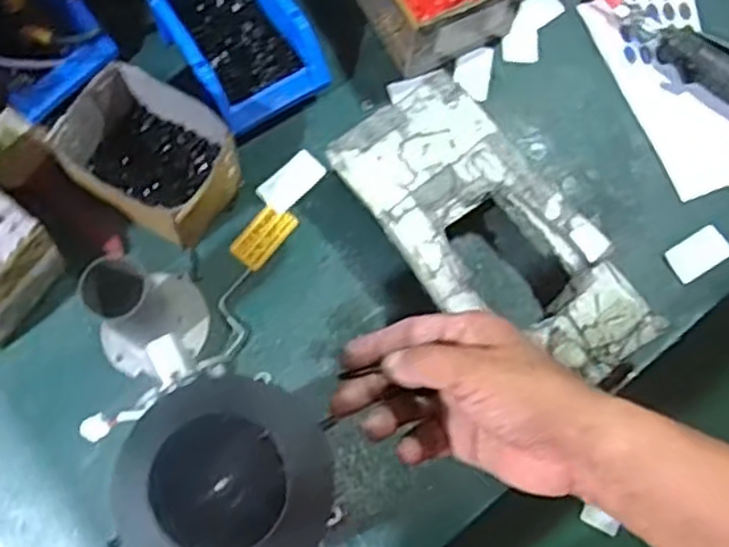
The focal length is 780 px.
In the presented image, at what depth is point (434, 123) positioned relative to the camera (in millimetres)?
719

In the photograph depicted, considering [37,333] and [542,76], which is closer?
[37,333]

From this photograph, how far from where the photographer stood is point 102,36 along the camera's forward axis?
74.6cm

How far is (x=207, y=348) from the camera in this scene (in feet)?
2.323

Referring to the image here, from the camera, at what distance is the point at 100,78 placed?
0.701 m

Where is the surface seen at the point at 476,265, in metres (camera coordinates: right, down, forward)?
(0.109, -0.008, 0.759)

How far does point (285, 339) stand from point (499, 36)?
0.388m

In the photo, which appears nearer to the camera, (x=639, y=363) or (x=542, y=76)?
(x=639, y=363)

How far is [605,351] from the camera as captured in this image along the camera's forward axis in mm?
681

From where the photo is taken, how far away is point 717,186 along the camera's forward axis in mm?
799

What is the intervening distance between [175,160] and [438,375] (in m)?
0.433

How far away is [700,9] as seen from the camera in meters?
0.842

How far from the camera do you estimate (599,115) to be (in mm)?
814

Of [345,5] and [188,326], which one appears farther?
[345,5]

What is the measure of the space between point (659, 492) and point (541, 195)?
1.224 feet

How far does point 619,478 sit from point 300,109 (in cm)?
52.3

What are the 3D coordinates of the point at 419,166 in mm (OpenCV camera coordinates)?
(50, -99, 707)

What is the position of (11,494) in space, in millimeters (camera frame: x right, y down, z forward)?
(-305, 190, 680)

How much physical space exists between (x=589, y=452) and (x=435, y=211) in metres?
0.339

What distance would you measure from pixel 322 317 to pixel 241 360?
86 millimetres

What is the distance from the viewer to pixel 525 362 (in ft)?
1.371
